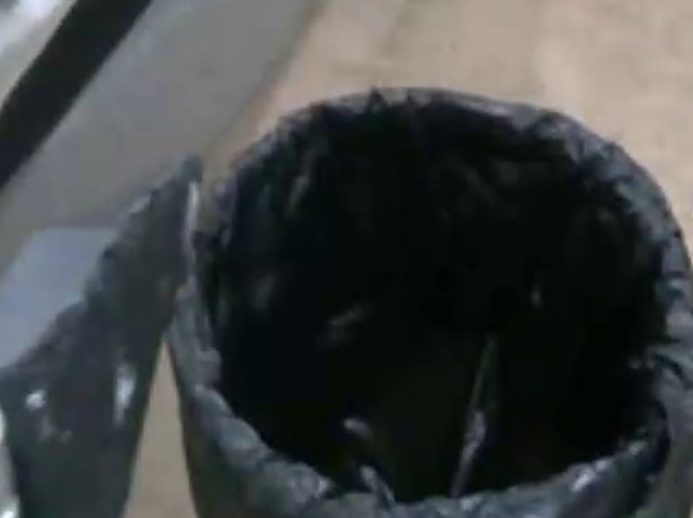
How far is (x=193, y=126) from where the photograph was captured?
0.85 m

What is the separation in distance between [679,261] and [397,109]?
0.18 metres

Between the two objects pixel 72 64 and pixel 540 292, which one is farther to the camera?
pixel 72 64

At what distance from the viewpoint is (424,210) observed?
0.51m

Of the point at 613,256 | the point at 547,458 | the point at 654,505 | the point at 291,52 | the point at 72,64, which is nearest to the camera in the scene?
the point at 654,505

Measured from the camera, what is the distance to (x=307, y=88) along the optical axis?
100.4 cm

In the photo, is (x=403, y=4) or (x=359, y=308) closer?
(x=359, y=308)

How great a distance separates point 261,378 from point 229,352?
4.4 cm

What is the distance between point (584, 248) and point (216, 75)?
1.716ft

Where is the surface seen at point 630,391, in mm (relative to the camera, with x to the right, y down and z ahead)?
(139, 48, 384)

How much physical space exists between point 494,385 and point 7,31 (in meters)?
0.34

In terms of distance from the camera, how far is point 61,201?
0.65 m

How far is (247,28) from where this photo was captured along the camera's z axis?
0.93 m

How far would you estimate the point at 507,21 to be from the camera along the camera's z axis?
1088 millimetres

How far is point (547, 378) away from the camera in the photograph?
1.656 ft

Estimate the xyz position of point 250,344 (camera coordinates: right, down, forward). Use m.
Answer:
(-0.055, 0.036, 0.470)

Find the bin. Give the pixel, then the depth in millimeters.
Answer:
(436, 378), 556 millimeters

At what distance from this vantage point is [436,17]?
110.2 cm
